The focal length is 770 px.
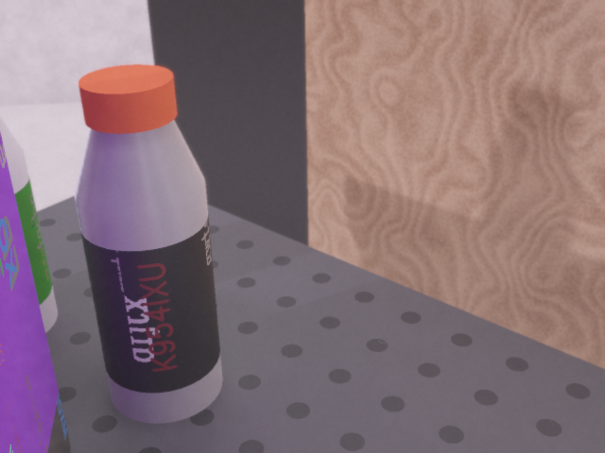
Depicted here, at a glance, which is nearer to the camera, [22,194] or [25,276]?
[25,276]

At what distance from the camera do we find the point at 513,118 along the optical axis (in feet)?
1.662

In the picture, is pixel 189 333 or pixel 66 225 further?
pixel 66 225

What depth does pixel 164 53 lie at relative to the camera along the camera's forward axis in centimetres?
154.0

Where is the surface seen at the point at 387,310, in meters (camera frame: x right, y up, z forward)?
(0.039, -0.039, 0.351)

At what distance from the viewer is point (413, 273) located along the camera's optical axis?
61.8cm

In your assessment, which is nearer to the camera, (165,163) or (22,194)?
(165,163)

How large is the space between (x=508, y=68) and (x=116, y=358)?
1.082 feet

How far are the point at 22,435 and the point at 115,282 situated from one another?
0.205 ft

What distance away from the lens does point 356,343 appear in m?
0.330

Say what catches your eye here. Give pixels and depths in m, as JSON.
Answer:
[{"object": "bottle", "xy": [147, 246], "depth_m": 0.253}]

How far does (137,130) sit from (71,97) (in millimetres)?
2291

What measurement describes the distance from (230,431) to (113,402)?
0.049 meters

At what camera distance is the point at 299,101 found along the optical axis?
1349 millimetres

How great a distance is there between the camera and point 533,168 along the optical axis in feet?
1.677

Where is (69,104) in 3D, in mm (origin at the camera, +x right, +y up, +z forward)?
(-724, 381, 2397)

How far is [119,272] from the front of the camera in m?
0.258

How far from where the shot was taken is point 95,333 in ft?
1.116
